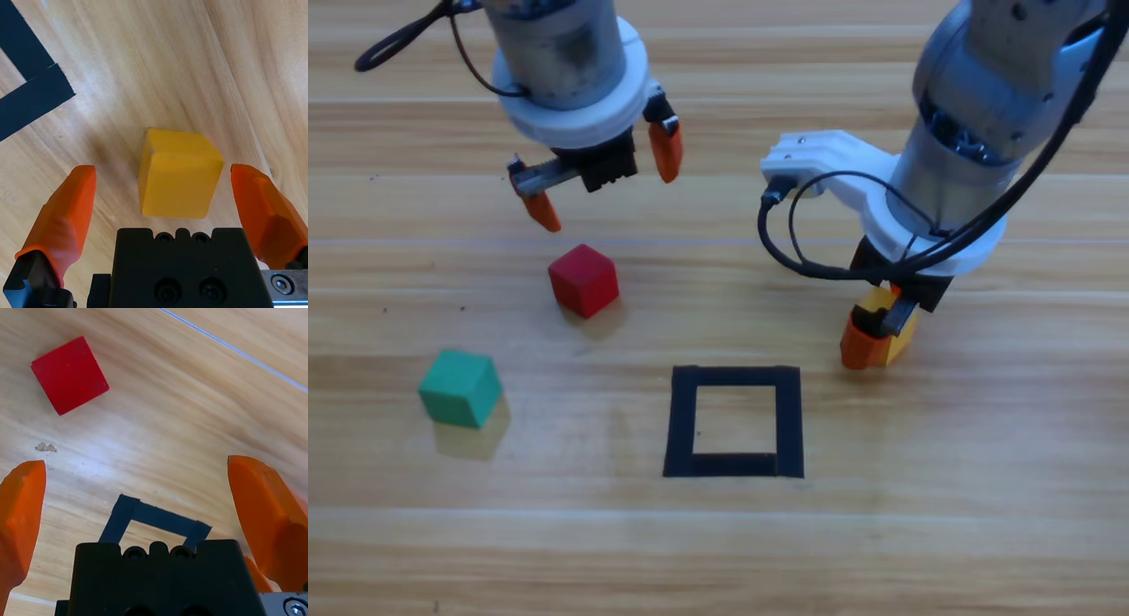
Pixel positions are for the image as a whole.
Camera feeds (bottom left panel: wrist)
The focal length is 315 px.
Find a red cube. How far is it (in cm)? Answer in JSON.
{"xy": [68, 374], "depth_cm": 20.8}
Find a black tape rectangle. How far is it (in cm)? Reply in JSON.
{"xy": [155, 518], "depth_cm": 29.8}
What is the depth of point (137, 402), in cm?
26.2
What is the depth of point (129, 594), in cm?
6.8
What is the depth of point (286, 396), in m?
0.282
